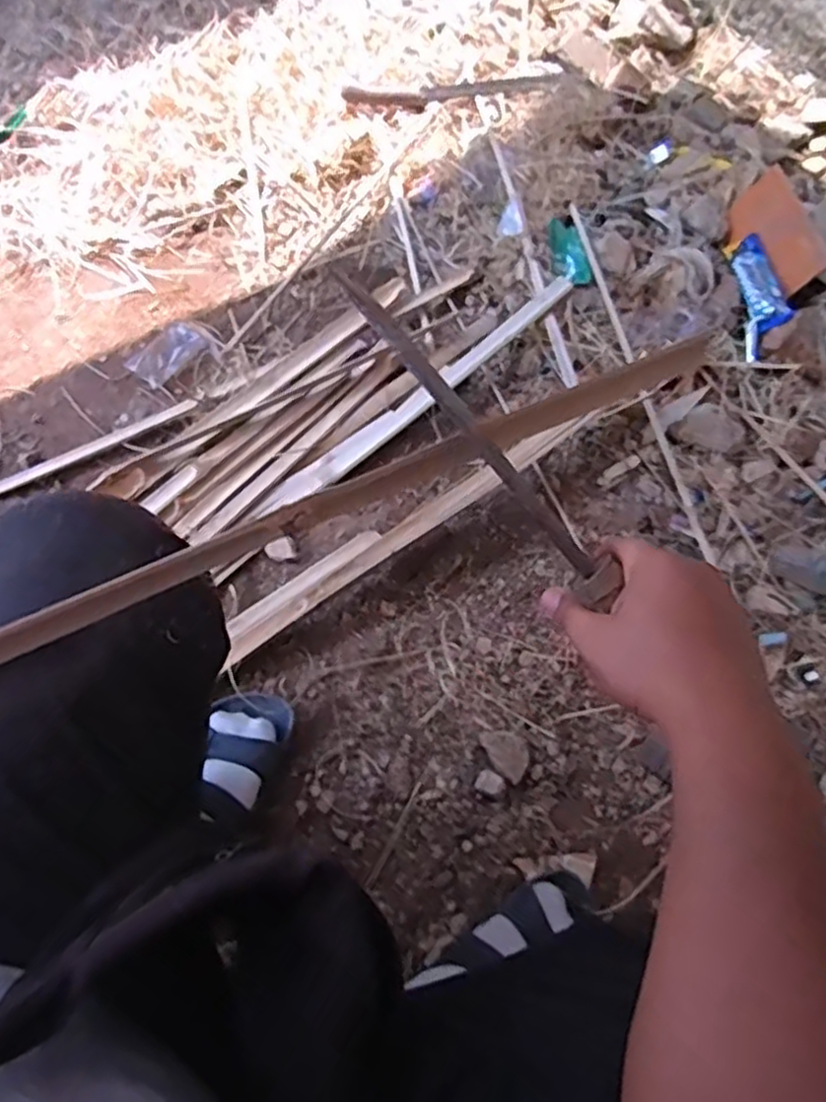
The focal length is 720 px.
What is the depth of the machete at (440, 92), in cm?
119.8
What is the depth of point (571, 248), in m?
1.07
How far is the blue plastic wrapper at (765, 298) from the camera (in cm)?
101.1
